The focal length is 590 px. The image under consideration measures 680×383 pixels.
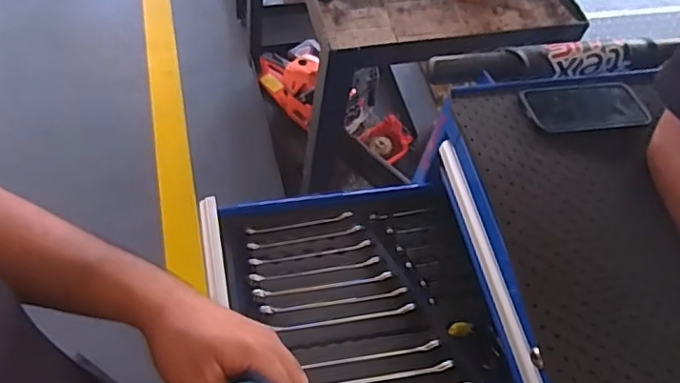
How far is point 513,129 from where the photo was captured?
0.719 meters

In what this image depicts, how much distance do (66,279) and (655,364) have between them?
0.547 meters

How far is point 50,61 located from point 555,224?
6.575 feet

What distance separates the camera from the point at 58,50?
6.839 ft

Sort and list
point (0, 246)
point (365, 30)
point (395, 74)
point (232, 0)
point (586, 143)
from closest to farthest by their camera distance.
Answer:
point (0, 246) < point (586, 143) < point (365, 30) < point (395, 74) < point (232, 0)

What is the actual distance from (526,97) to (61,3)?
1924 millimetres

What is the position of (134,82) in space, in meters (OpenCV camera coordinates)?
(-0.751, -0.396, 2.116)

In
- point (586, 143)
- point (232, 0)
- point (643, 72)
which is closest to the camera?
point (586, 143)

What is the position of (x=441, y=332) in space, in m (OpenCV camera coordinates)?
(0.127, 0.179, 0.747)

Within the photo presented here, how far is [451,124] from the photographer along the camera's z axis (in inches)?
30.64

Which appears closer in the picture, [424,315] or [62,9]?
[424,315]

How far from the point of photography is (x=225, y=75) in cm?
206.0

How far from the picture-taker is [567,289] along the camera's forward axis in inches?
24.41

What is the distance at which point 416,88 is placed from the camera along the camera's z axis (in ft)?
6.626

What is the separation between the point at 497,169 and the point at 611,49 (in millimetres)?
338

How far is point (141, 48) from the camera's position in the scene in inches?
83.45

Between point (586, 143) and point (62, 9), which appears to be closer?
point (586, 143)

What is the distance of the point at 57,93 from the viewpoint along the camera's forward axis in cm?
209.8

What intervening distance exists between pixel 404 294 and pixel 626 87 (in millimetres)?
395

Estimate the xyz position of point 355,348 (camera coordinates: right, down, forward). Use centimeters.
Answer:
(1.9, 19.5, 72.1)

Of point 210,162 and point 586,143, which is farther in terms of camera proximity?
point 210,162

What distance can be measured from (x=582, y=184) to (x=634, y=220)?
67 mm

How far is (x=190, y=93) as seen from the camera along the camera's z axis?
210.4cm
